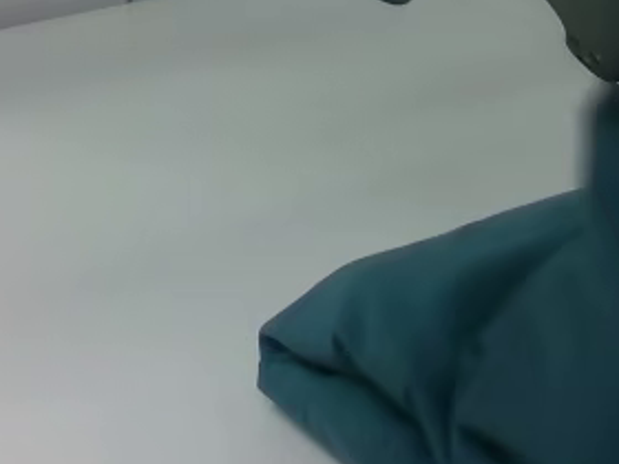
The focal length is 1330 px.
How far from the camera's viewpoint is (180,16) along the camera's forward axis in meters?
0.895

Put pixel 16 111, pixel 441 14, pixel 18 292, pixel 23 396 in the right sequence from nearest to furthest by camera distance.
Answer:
pixel 23 396, pixel 18 292, pixel 16 111, pixel 441 14

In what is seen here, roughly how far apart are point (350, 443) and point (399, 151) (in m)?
0.252

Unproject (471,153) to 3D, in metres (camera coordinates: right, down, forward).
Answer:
(0.079, -0.038, 0.652)

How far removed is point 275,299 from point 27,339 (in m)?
0.097

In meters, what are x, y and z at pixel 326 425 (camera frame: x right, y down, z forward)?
(0.006, 0.064, 0.447)

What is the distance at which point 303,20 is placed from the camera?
86.6 cm

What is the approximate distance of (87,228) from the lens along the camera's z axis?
608 mm

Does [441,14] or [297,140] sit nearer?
[297,140]

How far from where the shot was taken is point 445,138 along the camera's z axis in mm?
674

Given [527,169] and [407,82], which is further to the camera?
[407,82]

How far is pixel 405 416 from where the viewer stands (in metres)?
0.441

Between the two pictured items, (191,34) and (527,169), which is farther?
(191,34)

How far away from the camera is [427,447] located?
428 mm

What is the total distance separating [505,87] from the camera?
0.732 m

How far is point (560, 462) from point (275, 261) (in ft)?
0.682

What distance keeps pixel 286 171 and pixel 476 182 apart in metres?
0.095

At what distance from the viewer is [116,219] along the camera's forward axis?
61.5 cm

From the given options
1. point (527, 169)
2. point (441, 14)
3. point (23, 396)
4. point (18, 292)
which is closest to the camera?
point (23, 396)

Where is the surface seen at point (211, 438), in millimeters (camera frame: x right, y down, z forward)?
(-33, 69, 456)

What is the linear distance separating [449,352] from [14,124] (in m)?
0.386

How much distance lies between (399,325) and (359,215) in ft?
0.559

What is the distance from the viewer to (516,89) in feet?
2.384
